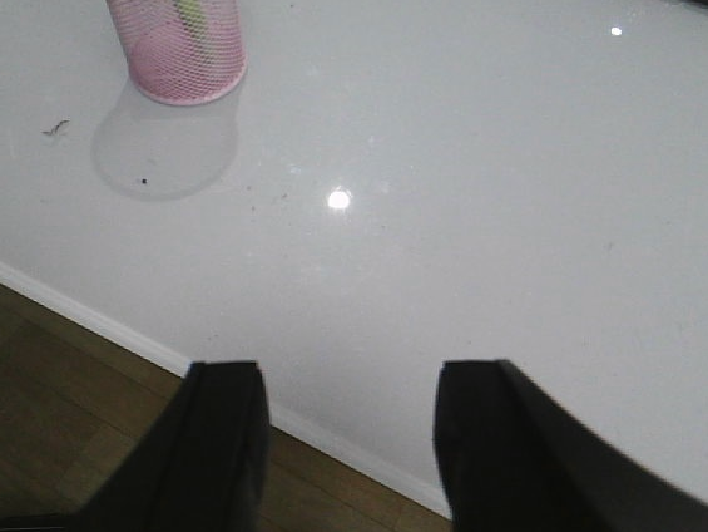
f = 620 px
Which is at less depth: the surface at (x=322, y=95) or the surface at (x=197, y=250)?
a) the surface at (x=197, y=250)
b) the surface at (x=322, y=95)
a
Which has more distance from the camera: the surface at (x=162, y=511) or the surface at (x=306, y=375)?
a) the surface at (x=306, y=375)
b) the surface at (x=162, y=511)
a
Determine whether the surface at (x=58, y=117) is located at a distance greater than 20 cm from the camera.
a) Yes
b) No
a
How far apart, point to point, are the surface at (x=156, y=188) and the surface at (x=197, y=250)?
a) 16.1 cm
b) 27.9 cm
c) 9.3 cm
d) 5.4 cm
d
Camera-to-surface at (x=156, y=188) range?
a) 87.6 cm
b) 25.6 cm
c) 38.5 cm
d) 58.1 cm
c
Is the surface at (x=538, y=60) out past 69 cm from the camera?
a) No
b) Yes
a
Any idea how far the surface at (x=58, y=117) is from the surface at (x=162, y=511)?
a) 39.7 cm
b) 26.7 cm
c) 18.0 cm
a
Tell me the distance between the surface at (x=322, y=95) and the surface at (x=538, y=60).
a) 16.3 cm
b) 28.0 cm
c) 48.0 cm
a
